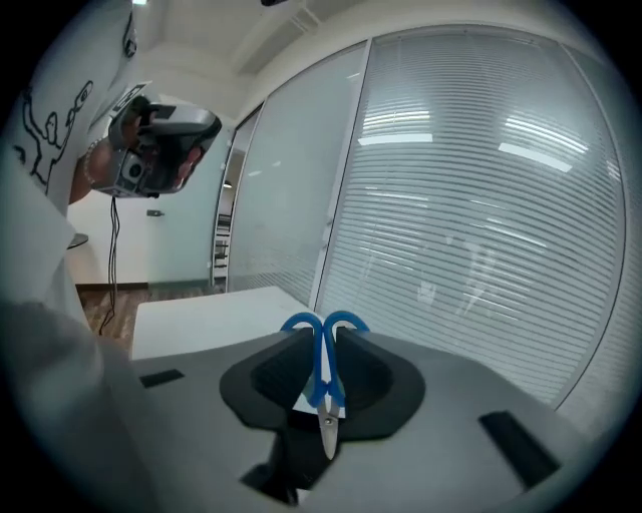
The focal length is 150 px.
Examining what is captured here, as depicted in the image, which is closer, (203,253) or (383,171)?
(383,171)

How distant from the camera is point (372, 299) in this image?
498 millimetres

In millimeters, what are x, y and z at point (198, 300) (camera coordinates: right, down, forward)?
(-457, 167, 453)

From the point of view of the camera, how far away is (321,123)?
615 mm

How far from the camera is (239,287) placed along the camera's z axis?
1.163 m

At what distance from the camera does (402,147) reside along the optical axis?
418 millimetres

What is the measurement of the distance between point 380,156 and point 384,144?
52 mm

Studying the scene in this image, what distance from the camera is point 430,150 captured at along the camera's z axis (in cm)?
36.3

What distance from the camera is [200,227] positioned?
1720mm

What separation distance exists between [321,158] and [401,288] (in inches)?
24.39

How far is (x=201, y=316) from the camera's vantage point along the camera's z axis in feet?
1.260

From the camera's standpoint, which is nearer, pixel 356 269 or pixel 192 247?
pixel 356 269

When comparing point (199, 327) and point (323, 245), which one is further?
point (323, 245)

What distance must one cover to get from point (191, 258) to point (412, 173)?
2497 mm

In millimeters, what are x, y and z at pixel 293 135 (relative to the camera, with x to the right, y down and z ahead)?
(-172, -696, 747)

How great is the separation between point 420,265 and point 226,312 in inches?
25.30

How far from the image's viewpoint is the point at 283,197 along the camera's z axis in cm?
78.2
